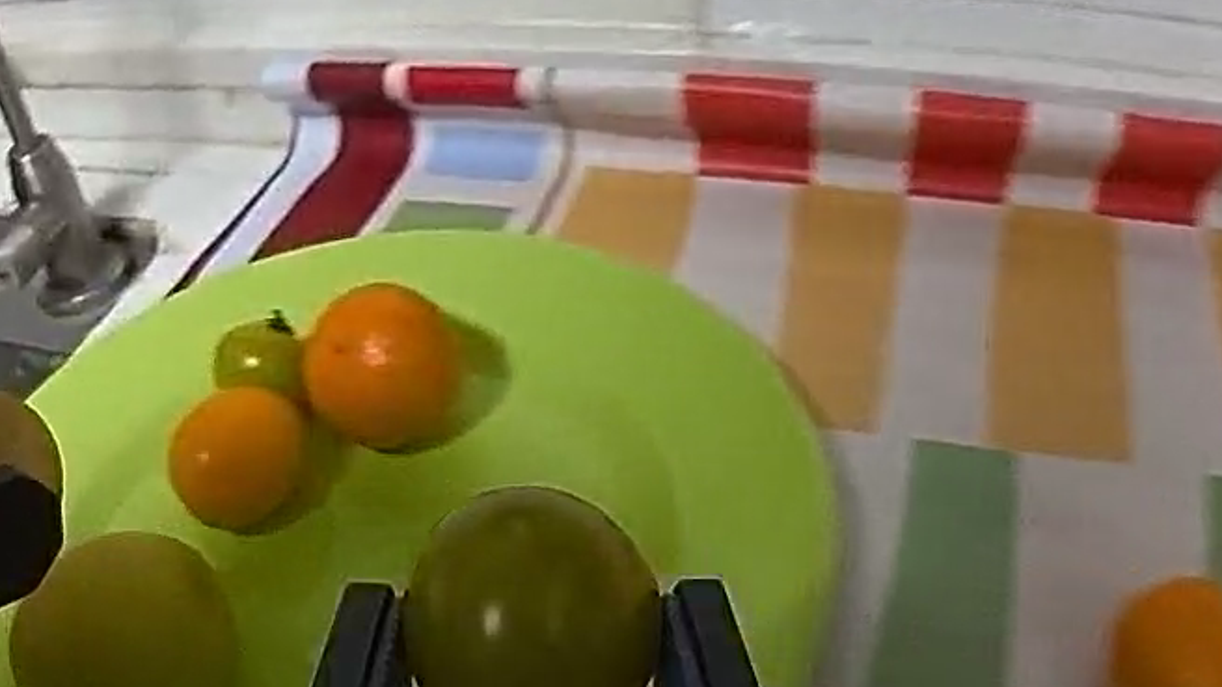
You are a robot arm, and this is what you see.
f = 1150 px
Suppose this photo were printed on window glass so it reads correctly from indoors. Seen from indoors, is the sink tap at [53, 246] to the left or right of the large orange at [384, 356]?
Left.

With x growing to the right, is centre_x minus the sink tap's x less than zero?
No.

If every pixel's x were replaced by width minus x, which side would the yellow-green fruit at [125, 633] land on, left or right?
Right.

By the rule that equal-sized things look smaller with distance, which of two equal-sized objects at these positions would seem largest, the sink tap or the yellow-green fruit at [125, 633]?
The yellow-green fruit.

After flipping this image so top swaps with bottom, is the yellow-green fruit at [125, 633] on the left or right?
Left.

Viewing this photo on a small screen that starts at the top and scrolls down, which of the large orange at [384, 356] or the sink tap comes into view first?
The sink tap.

